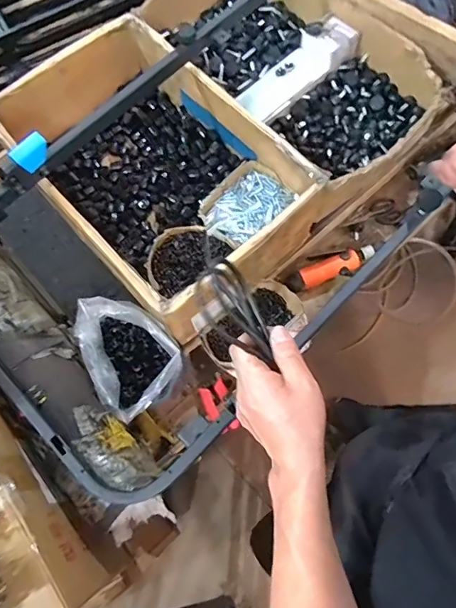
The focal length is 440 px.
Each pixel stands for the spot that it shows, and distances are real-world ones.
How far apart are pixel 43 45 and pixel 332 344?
1.41 m

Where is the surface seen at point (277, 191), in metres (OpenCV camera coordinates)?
(0.090, -0.204, 0.808)

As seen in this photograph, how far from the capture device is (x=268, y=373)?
1.462 feet

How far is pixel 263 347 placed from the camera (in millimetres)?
462

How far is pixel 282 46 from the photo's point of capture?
97.5cm

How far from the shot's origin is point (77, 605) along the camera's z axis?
1.570ft

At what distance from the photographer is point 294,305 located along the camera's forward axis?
794mm

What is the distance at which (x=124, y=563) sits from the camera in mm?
688

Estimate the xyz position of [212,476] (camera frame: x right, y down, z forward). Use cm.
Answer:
(-4.9, 52.6, 135.1)

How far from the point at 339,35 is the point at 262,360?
0.75 metres

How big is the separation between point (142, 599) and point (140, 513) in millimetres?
895

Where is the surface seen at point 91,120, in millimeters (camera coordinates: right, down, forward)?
(-289, -388, 937)

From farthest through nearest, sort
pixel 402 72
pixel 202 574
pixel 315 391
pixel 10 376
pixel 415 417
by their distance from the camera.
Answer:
pixel 202 574 > pixel 402 72 > pixel 415 417 > pixel 10 376 > pixel 315 391

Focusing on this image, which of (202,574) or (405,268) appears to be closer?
(202,574)

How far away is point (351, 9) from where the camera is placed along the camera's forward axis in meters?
0.88

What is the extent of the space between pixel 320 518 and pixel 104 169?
767 millimetres

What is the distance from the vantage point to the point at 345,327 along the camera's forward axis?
4.774 ft

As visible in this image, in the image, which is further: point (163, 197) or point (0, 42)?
point (0, 42)

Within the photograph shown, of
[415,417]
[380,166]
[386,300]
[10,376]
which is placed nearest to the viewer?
[10,376]

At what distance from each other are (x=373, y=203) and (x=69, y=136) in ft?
2.15

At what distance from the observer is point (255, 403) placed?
440 millimetres

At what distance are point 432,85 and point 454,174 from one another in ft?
1.45
